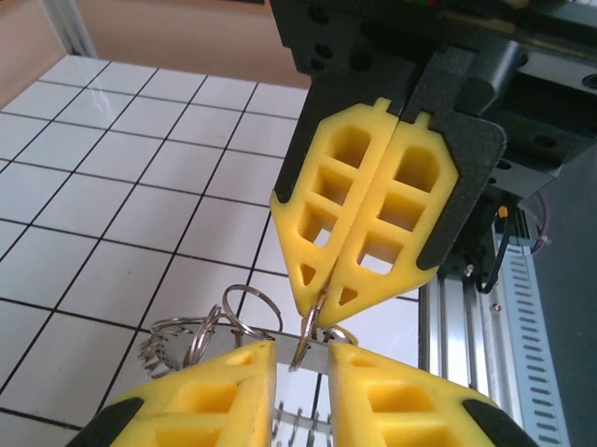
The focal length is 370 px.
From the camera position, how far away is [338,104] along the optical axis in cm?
10.1

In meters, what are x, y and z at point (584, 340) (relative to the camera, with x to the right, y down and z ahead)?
(0.316, 0.126, 0.402)

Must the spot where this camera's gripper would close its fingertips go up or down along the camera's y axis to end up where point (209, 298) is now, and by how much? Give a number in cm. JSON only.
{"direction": "down", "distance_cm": 4.9}

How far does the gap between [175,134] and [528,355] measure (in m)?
0.565

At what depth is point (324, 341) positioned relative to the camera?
114 millimetres

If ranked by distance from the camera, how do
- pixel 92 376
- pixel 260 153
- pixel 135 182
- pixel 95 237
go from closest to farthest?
pixel 92 376 < pixel 95 237 < pixel 135 182 < pixel 260 153

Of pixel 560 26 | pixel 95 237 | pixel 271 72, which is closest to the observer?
pixel 560 26

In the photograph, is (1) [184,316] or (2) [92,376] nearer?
(2) [92,376]

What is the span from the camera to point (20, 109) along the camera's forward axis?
0.622 m

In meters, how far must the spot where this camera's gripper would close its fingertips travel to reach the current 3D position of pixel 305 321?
0.016

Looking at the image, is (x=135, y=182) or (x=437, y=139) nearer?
(x=437, y=139)

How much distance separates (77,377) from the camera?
36.3 centimetres

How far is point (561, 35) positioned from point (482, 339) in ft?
1.242

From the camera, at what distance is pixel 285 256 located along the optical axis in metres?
0.109

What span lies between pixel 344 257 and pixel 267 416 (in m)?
0.047

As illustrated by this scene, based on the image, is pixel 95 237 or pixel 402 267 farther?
pixel 95 237

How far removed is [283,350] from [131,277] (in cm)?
36.6

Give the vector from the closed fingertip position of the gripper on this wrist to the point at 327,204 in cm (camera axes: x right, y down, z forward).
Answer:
(0.7, -4.0, 1.0)

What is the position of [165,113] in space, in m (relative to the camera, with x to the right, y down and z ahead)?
(-0.224, -0.192, 0.628)

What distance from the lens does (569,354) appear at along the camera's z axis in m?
0.392

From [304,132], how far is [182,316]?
360 mm

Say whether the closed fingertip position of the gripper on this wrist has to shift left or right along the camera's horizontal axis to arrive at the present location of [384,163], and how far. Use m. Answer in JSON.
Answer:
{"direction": "right", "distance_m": 0.022}

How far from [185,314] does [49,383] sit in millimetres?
141

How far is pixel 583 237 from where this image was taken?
488 mm

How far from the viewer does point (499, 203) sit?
0.419 metres

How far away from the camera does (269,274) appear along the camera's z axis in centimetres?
44.3

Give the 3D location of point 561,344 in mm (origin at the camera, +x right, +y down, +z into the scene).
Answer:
(289, 130, 399)
